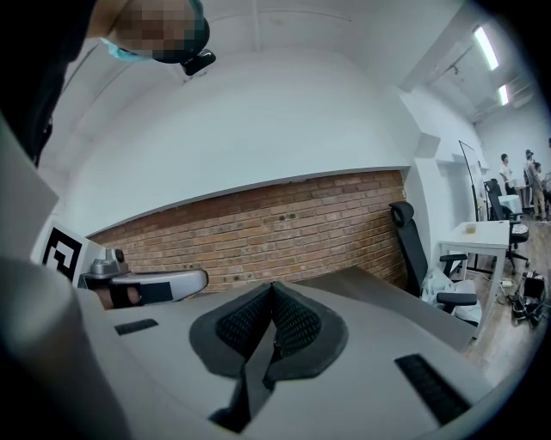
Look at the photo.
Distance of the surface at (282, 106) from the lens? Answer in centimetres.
Looking through the camera, the surface at (282, 106) is about 75.6 cm away.
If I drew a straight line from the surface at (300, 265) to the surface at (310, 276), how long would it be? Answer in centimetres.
Between the surface at (300, 265) and the surface at (310, 276), the distance is 10.7 cm.
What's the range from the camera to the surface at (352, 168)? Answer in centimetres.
The distance from the camera to the surface at (352, 168) is 72.4 cm.
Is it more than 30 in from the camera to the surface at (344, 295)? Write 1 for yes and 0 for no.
0
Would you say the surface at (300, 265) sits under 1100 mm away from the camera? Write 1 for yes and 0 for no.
1
